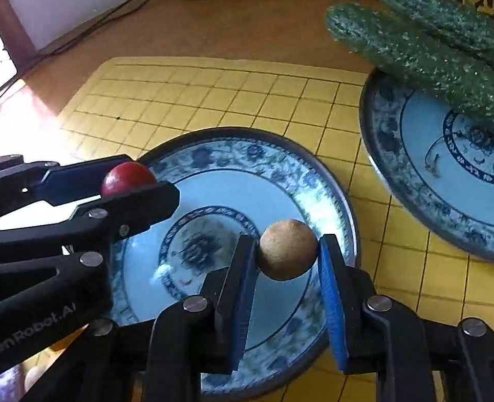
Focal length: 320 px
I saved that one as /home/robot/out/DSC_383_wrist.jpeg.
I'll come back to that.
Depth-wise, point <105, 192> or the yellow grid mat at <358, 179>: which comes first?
Looks like point <105, 192>.
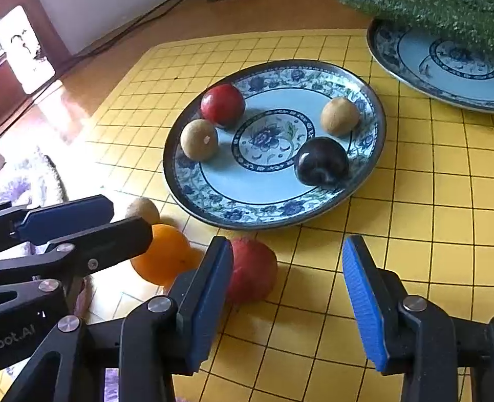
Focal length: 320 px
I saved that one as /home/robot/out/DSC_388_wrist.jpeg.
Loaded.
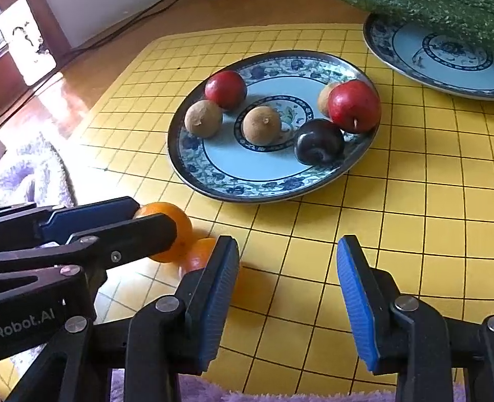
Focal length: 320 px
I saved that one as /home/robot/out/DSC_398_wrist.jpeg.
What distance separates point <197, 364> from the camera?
Roughly 7.0 centimetres from the viewpoint.
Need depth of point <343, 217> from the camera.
Estimated at 16.6 centimetres.
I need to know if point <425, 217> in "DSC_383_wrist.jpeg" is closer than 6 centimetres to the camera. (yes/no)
no
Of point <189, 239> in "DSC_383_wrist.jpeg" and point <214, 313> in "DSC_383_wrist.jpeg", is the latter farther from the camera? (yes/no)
no
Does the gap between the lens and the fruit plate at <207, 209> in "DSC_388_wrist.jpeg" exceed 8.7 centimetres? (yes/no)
yes
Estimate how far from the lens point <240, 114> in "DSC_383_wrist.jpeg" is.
About 21.0 centimetres.
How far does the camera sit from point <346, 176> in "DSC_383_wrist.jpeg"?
It's roughly 16.8 centimetres from the lens.
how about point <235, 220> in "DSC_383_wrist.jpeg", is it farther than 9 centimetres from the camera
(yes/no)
yes
